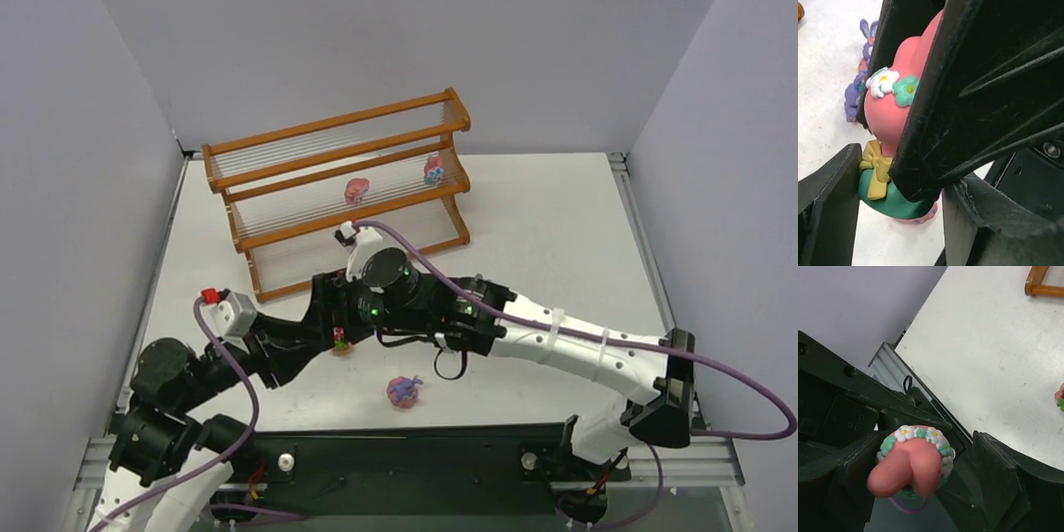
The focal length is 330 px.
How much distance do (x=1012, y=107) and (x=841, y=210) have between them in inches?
2.41

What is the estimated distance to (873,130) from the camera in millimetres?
120

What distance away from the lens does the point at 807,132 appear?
17.79 inches

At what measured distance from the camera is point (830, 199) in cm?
9.0

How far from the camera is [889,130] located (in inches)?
4.52

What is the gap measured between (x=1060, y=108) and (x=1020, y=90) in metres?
0.015

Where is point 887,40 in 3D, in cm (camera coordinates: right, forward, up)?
(-2.0, 15.3, 4.3)

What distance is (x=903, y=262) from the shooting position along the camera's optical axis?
39.5 cm

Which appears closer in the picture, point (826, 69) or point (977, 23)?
point (977, 23)

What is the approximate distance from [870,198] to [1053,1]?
0.289 ft

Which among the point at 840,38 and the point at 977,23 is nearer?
the point at 977,23

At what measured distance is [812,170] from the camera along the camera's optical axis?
0.423 m

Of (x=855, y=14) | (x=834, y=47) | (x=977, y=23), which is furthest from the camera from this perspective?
(x=855, y=14)

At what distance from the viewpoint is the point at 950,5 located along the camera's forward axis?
0.091m

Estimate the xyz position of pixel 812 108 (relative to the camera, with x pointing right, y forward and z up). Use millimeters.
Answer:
(-175, 477, 37)

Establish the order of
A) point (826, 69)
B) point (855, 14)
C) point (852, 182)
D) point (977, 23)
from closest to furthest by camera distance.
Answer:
point (977, 23), point (852, 182), point (826, 69), point (855, 14)

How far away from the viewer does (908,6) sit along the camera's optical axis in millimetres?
152

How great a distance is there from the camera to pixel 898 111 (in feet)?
0.367

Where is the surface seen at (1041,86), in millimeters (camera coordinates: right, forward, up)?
(33, 101, 14)

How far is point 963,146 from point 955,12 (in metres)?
0.039

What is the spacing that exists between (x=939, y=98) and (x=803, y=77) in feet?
1.524

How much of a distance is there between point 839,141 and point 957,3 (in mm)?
398

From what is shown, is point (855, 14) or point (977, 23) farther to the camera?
point (855, 14)
